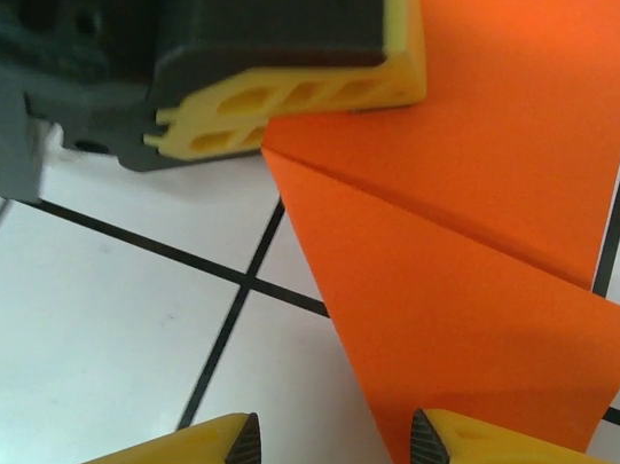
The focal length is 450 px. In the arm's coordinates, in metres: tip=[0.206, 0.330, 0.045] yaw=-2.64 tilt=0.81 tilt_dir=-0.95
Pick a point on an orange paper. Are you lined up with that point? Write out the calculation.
Orange paper: pixel (447, 323)
Where the gripper would land if it went straight down: (353, 432)
Gap right in the image ≈ 0.027 m
Gap up in the image ≈ 0.027 m
Image right, in the arm's axes = (cos(yaw), sin(yaw)) = (cos(-2.64), sin(-2.64)) = (-0.877, -0.481)
Image up, in the arm's axes = (-sin(yaw), cos(yaw)) = (0.481, -0.877)
Move = gap right × image right + gap up × image up = 0.027 × (-0.877, -0.481) + 0.027 × (0.481, -0.877) = (-0.011, -0.037) m
New position = tip + move = (0.206, 0.330) + (-0.011, -0.037) = (0.195, 0.293) m
Distance to move = √((-0.011)² + (-0.037)²) = 0.039 m
Lined up (within 0.02 m)? 0.039 ≥ 0.02, so no
